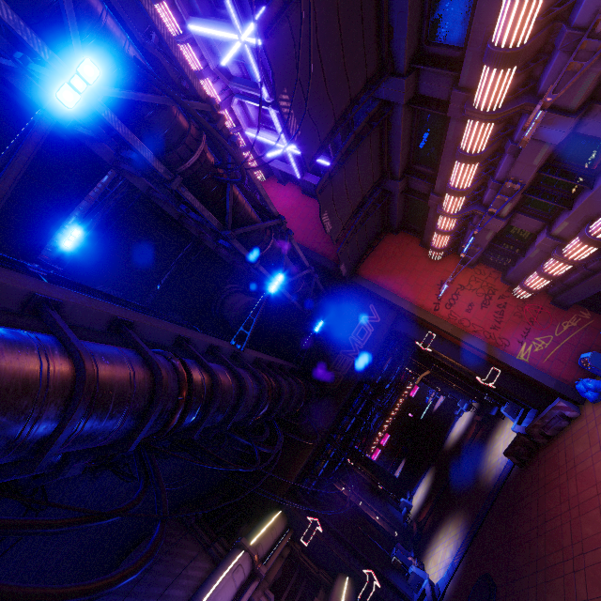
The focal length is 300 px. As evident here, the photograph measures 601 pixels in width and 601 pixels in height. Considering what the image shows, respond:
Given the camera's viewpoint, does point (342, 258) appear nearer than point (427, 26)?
No

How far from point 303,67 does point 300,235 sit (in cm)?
1345

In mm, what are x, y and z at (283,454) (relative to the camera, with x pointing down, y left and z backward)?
(9484, 1073, -18562)

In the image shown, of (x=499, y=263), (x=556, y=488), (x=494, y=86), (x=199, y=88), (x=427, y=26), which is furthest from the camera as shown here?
(x=499, y=263)

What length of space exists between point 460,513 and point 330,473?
840 cm

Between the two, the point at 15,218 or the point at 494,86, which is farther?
the point at 15,218

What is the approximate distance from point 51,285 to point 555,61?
39.4ft

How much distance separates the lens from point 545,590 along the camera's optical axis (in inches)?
394

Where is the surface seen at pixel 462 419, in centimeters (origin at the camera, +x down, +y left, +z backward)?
(1214, -1656, -3072)

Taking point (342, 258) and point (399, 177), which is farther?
point (342, 258)

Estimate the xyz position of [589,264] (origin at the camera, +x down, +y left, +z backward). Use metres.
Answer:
(-1.47, -11.77, -12.25)

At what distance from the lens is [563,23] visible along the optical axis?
21.9ft

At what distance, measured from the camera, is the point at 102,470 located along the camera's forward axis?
7.40 metres

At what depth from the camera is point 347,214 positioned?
13.6m

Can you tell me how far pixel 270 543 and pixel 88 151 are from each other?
61.1ft

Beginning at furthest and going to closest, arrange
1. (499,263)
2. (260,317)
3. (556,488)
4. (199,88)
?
1. (260,317)
2. (499,263)
3. (556,488)
4. (199,88)

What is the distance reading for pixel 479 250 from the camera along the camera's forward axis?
15.0 m

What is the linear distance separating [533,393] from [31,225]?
23.5 meters

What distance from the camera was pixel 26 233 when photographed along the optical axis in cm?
977

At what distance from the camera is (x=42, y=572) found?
8.74 meters

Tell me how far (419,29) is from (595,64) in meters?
4.42

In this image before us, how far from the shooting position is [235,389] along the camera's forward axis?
8.51 metres

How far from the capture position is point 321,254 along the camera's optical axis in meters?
19.7
